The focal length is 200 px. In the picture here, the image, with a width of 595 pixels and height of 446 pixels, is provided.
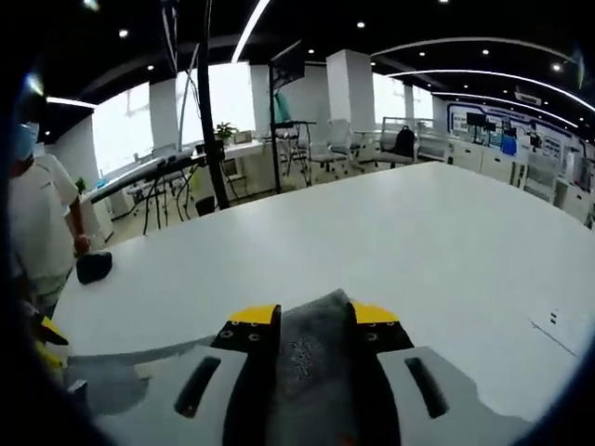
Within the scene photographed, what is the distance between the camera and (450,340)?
3.77 inches

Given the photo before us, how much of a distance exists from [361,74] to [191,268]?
4.574m

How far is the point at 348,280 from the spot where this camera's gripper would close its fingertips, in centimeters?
5.4

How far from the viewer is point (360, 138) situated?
10.628 feet

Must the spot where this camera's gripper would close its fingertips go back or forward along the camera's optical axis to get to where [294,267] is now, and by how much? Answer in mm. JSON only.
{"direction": "forward", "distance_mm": 70}

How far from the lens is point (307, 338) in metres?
0.116

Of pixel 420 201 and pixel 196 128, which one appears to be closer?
pixel 420 201

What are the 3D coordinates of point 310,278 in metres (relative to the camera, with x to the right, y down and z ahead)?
(0.003, 0.058, 0.182)

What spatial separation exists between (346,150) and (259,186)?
138.3 cm

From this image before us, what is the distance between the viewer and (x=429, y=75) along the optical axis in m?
3.704

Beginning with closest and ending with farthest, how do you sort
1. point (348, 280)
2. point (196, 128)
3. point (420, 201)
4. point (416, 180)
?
point (348, 280), point (420, 201), point (416, 180), point (196, 128)

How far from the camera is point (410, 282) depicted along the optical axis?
6.32 inches

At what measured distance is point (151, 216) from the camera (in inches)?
93.46

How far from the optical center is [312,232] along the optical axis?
0.257m

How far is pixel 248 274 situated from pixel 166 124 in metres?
4.664

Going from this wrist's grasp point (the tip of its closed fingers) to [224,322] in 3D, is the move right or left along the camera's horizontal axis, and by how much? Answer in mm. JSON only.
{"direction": "left", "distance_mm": 80}

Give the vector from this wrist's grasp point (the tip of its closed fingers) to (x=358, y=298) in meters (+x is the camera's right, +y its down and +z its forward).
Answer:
(0.032, 0.014, 0.026)

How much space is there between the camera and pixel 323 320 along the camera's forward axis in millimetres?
128

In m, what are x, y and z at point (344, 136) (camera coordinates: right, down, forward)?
(0.569, -1.257, 2.834)

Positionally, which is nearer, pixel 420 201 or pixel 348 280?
pixel 348 280

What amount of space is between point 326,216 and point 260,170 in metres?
2.428

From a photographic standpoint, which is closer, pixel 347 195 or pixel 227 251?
pixel 227 251

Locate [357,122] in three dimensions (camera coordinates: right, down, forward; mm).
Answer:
(1038, -1984, 3680)

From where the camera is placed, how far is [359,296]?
0.155m

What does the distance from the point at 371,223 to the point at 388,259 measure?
3.18 inches

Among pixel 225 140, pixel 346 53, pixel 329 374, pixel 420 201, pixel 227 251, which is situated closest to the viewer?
pixel 329 374

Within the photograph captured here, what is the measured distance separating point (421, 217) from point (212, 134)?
0.544 m
